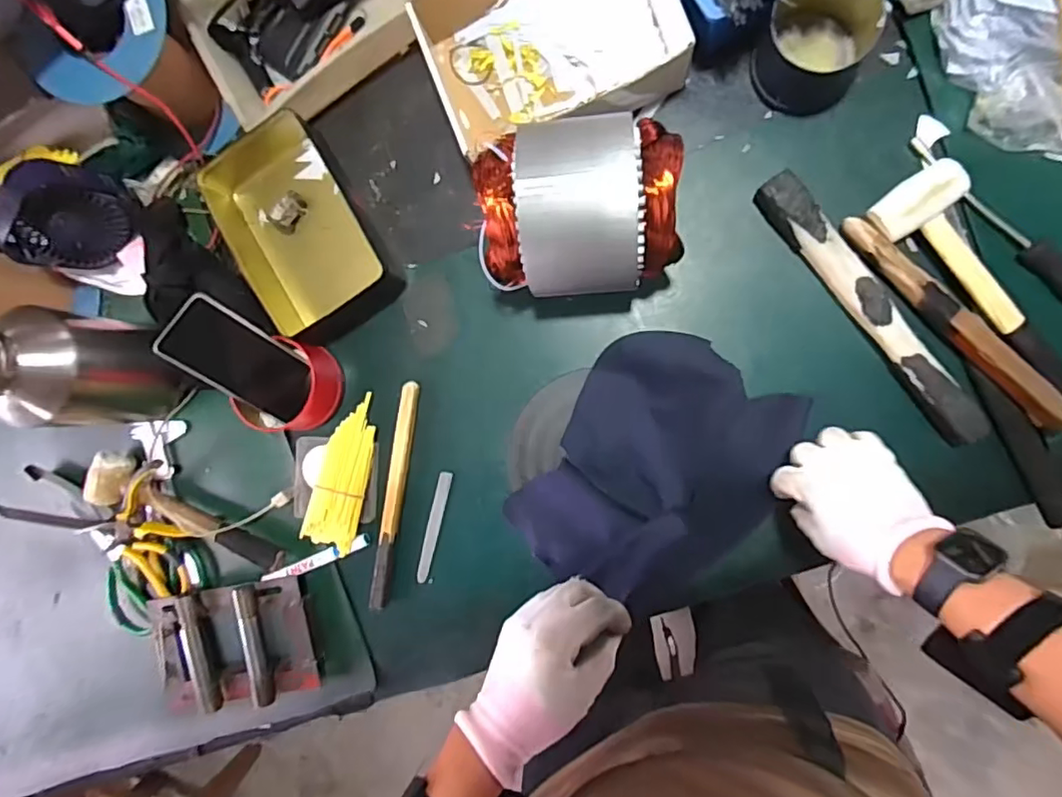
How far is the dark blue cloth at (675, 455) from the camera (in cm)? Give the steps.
Endpoints: (707, 340), (557, 577)
Actual span: about 30.4 cm
Apparent span = sqrt((707 - 557)^2 + (577 - 340)^2) = 280 px
Focal length: about 580 px
Depth = focal length * actual span / apparent span = 580 * 30.4 / 280 = 63.0 cm
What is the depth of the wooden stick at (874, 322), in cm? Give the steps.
Endpoints: (767, 180), (978, 441)
Actual span: about 33.5 cm
Apparent span = sqrt((978 - 767)^2 + (441 - 180)^2) = 336 px
Depth = focal length * actual span / apparent span = 580 * 33.5 / 336 = 57.8 cm
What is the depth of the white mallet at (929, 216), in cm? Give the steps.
Endpoints: (893, 187), (1022, 326)
Actual span: about 18.2 cm
Apparent span = sqrt((1022 - 893)^2 + (326 - 187)^2) = 190 px
Depth = focal length * actual span / apparent span = 580 * 18.2 / 190 = 55.6 cm
